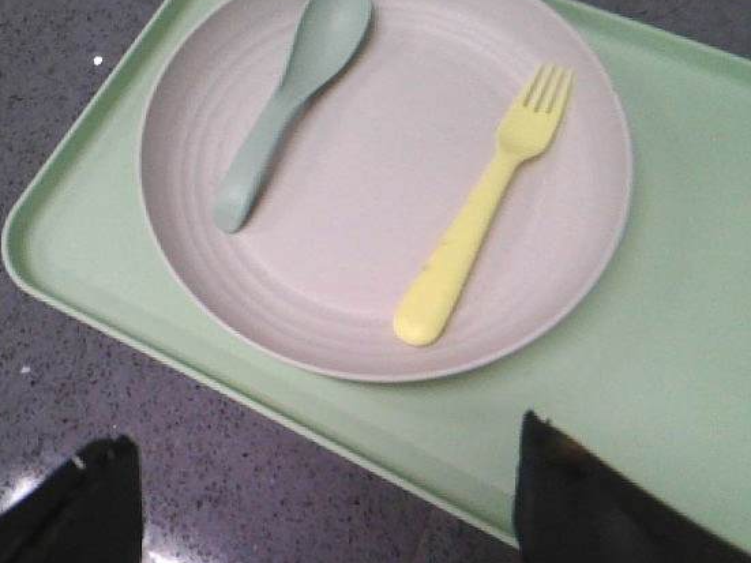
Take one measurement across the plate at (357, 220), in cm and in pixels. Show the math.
True size ≈ 22.1 cm
Opposite edges: (143, 184), (629, 184)
Size in pixels = 629 - 143 = 486 px
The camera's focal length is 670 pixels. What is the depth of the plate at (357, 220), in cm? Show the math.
Distance = focal length × true size / size in pixels = 670 × 22.1 / 486 = 30.5 cm
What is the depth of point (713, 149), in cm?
33.3
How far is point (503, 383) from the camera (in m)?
0.297
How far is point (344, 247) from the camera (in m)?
0.324
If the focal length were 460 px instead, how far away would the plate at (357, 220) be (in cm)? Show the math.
Distance = focal length × true size / size in pixels = 460 × 22.1 / 486 = 20.9 cm
